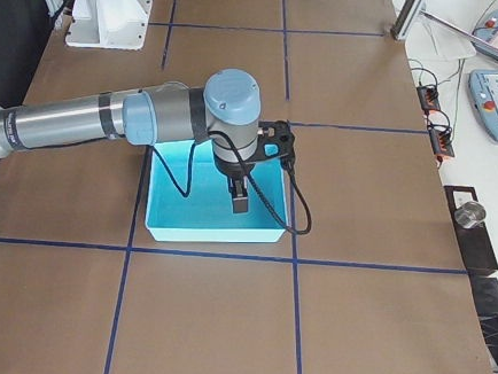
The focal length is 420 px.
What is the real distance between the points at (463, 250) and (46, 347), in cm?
99.7
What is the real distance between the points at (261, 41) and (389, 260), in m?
0.791
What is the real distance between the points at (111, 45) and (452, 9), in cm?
134.1
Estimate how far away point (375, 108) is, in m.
1.272
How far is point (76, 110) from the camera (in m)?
0.715
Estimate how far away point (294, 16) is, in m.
1.512
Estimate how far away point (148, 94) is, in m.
0.601
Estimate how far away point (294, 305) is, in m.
0.950
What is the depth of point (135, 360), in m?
0.889
